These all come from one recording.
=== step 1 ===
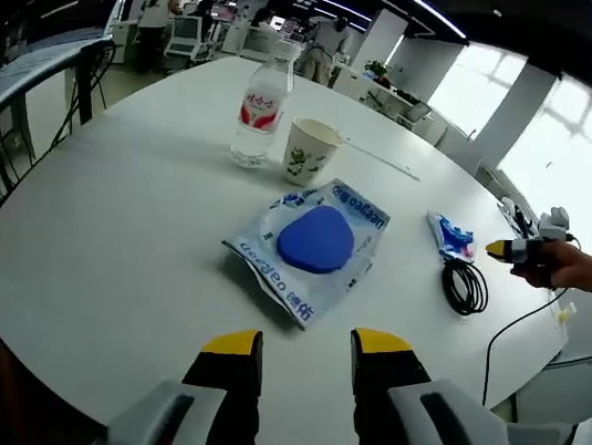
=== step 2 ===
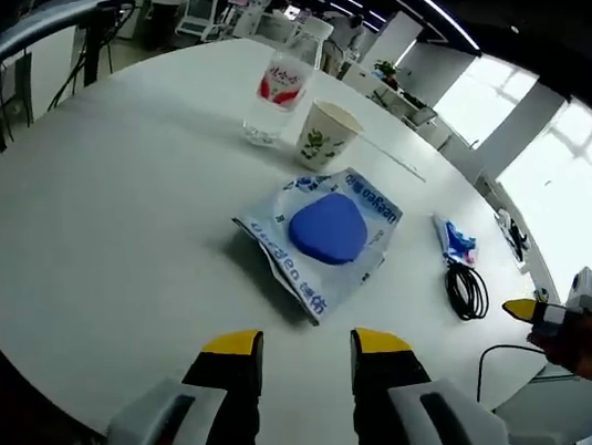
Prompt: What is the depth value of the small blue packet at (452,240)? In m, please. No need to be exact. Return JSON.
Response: {"value_m": 0.4}

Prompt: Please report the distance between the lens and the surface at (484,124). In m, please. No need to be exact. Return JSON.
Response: {"value_m": 2.5}

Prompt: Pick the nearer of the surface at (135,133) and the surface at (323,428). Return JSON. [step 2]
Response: {"value": "surface at (323,428)"}

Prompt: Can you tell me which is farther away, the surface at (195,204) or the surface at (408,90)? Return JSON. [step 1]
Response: {"value": "surface at (408,90)"}

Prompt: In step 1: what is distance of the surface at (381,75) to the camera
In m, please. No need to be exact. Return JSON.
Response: {"value_m": 2.9}

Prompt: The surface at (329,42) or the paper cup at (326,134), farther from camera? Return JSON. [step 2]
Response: {"value": "surface at (329,42)"}

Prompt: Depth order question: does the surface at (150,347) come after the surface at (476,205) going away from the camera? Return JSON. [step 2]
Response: {"value": false}

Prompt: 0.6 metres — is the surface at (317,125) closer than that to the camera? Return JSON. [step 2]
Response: {"value": true}

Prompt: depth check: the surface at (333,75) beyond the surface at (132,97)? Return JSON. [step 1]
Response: {"value": true}

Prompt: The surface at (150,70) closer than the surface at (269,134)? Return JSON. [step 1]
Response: {"value": false}

